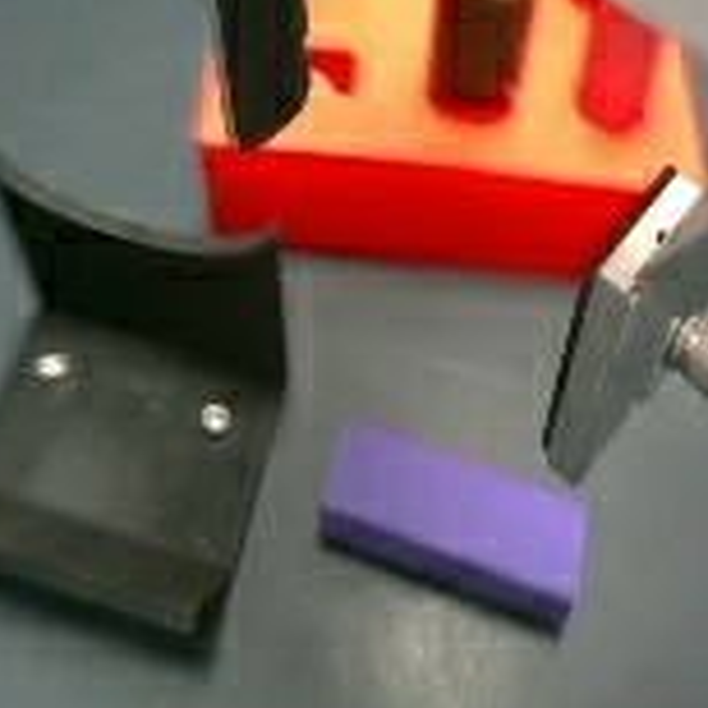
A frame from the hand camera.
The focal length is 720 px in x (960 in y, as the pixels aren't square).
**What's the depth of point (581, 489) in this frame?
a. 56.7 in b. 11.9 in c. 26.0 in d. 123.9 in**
b. 11.9 in

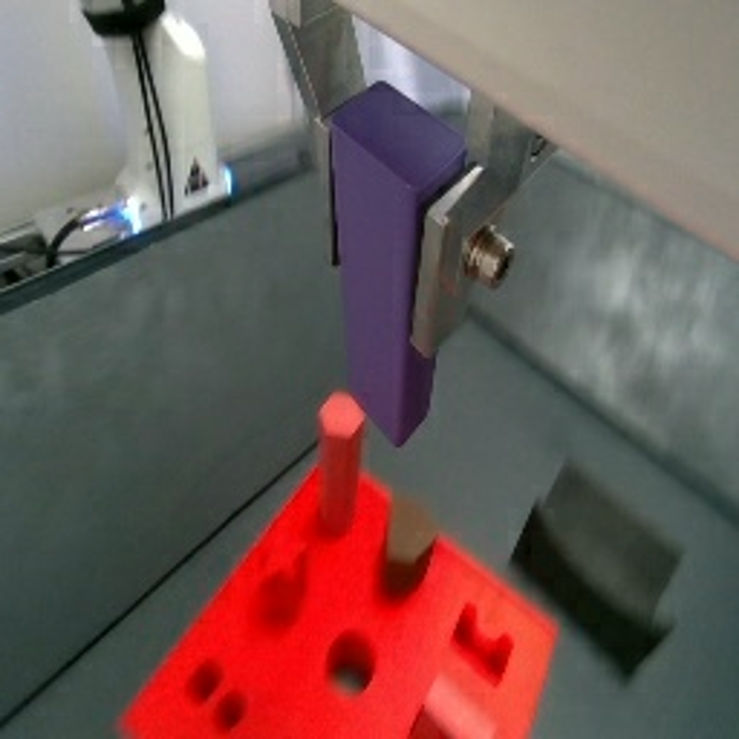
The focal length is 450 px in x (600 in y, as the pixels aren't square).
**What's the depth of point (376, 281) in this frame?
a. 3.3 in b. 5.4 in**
b. 5.4 in

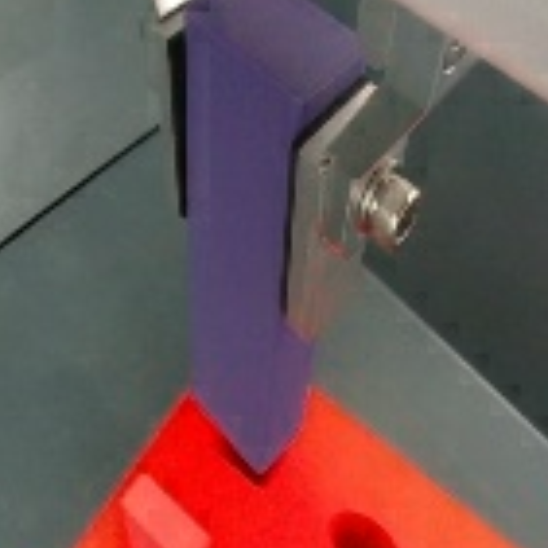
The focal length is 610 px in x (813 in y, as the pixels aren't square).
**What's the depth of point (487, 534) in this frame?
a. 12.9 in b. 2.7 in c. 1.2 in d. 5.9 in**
a. 12.9 in

